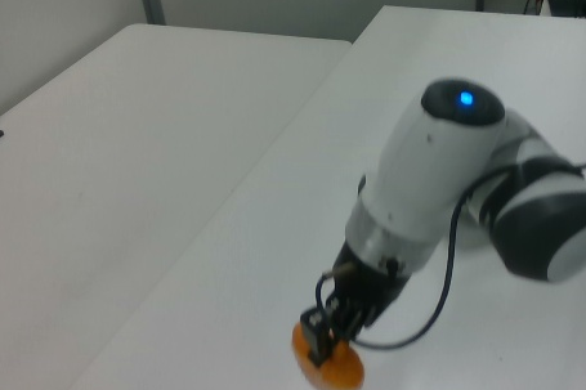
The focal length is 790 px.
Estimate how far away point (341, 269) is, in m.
0.757
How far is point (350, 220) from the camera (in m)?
0.737
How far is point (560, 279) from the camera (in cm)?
67.8
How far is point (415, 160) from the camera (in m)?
0.655
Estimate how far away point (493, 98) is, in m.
0.664
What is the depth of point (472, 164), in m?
0.650
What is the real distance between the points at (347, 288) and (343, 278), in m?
0.011
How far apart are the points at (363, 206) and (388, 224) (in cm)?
3.2
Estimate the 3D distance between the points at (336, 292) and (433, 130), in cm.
20.8
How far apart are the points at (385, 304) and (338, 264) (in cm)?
6.1
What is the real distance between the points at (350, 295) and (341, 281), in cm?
1.6
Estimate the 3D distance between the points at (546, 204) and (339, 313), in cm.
23.3
